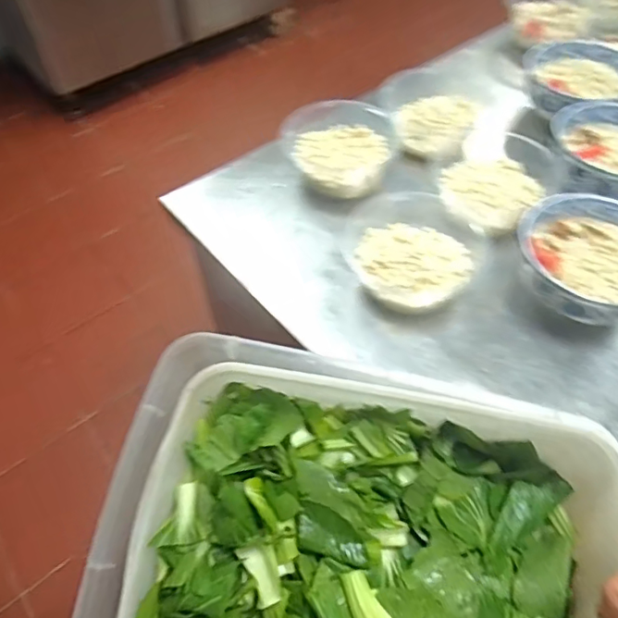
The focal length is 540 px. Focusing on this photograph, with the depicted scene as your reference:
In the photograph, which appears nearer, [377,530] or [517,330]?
[377,530]

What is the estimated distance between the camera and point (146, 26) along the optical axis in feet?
7.19

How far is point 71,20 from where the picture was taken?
2.01m

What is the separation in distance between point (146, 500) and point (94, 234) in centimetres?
165.1

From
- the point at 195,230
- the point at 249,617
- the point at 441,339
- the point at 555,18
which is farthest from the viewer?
the point at 555,18

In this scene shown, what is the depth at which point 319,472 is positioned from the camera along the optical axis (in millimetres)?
413

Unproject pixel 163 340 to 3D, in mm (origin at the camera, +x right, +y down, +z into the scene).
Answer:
(-426, 93, 1571)

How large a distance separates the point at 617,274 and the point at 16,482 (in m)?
1.35

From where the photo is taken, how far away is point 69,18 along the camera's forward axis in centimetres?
199.9

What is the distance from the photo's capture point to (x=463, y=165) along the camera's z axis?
0.76 meters

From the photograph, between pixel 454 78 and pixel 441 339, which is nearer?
pixel 441 339

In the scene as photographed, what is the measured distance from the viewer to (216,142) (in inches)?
97.31

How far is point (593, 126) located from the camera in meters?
0.80

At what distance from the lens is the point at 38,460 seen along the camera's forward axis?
1367 millimetres

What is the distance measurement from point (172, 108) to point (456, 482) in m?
2.33

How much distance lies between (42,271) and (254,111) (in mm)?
1328

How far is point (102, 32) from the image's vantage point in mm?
2097

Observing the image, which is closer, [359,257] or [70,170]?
[359,257]

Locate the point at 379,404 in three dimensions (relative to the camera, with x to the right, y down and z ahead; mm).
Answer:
(55, 74, 417)

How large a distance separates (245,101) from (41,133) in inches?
35.55

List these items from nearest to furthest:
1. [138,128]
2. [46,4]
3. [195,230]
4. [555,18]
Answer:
1. [195,230]
2. [555,18]
3. [46,4]
4. [138,128]

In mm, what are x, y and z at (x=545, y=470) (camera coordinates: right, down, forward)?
(190, 130, 432)

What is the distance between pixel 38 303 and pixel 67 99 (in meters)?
0.96
